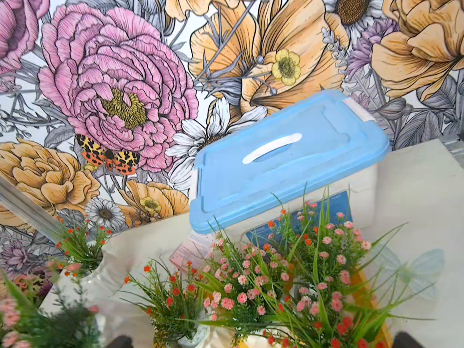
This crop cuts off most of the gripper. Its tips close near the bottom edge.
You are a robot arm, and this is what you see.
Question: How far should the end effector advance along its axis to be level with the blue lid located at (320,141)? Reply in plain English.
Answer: Along the gripper's pointing direction, the blue lid located at (320,141) lies ahead of the fingertips by 33.9 cm.

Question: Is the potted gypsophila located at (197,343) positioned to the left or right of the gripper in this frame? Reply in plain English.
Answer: The lateral correction needed for the potted gypsophila located at (197,343) is to the left.

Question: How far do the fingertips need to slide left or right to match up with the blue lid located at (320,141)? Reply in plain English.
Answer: Centering the tool tip on the blue lid located at (320,141) calls for a sideways translation of 9.4 cm to the right.

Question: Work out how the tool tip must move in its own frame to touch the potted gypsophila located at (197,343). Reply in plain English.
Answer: The hand-frame displacement from the fingertips to the potted gypsophila located at (197,343) is 9.9 cm to the left, 28.8 cm down and 20.7 cm forward.

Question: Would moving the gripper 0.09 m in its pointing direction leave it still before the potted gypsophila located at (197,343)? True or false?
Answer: True

